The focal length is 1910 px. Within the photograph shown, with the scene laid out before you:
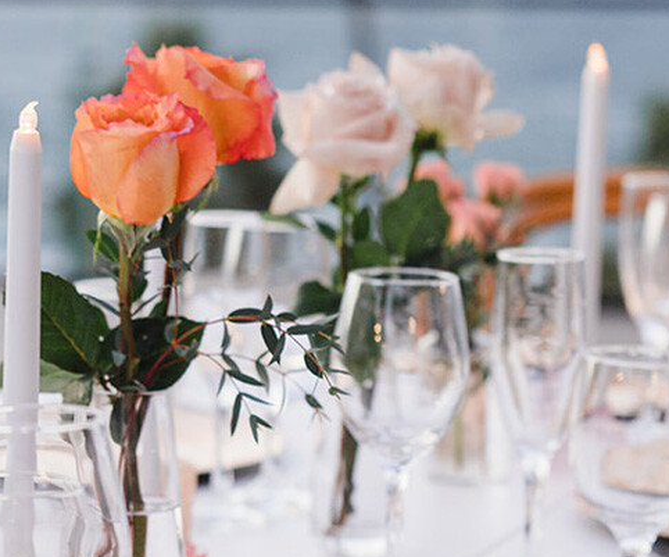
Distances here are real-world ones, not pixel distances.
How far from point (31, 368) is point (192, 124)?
181mm

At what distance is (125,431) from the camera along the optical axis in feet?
3.81

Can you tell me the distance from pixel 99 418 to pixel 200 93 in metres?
0.36

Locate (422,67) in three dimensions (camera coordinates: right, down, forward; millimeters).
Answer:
(71, -171, 1576)

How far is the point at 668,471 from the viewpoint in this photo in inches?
48.4

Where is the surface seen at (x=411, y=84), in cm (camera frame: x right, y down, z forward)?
(6, -16, 158)

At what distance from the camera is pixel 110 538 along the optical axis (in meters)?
0.81

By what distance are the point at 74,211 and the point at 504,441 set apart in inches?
134

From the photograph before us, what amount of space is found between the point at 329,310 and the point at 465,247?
15 centimetres

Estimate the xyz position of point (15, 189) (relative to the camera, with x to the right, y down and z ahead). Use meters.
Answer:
(-0.17, -0.05, 1.02)

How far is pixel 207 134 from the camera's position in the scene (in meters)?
1.10

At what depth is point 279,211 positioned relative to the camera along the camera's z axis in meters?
1.53

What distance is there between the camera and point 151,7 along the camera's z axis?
5074 mm

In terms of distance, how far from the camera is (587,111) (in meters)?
1.79

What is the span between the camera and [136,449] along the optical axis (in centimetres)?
117

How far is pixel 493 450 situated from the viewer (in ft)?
5.76

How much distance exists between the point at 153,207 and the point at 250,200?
3.72m
